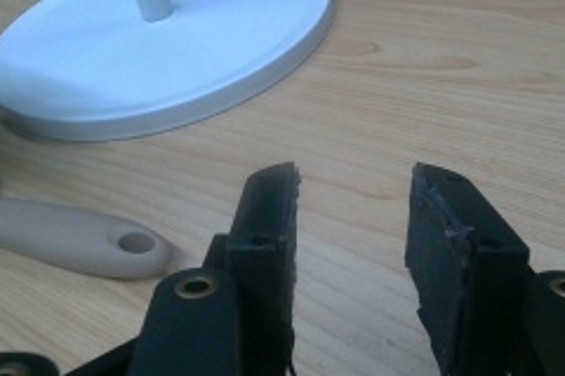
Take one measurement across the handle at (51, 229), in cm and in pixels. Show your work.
Actual size ≈ 2.1 cm
Edge pixels: (45, 260), (56, 205)
Size in the image = √((56 - 45)² + (260 - 205)²) = 56 px
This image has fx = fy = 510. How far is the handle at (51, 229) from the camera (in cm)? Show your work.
Depth = focal length × actual size / size in the image = 510 × 2.1 / 56 = 19.1 cm
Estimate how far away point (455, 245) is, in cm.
7.9
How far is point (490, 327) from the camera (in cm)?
7.7
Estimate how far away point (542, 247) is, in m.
0.165
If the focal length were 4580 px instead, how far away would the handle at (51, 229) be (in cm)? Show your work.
Depth = focal length × actual size / size in the image = 4580 × 2.1 / 56 = 171.8 cm
